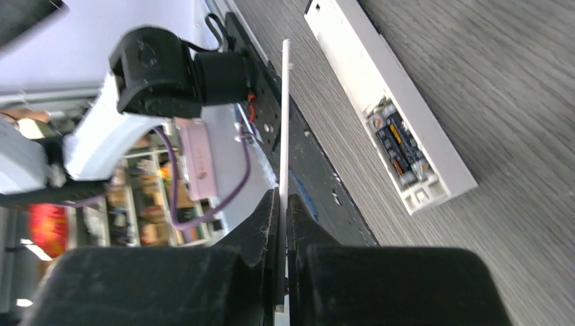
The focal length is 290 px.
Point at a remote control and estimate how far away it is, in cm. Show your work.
Position in the image: (359, 61)
Opposite edges: (356, 113), (413, 83)
Size in pixels = sqrt((413 - 356)^2 + (113 - 83)^2) = 64 px
True size ≈ 3.4 cm
Depth = focal length * true size / size in pixels = 290 * 3.4 / 64 = 15.4 cm
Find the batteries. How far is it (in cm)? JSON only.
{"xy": [397, 145], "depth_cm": 15.5}
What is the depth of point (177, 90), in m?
0.297
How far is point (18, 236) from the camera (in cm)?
316.3
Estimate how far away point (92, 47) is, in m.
0.546
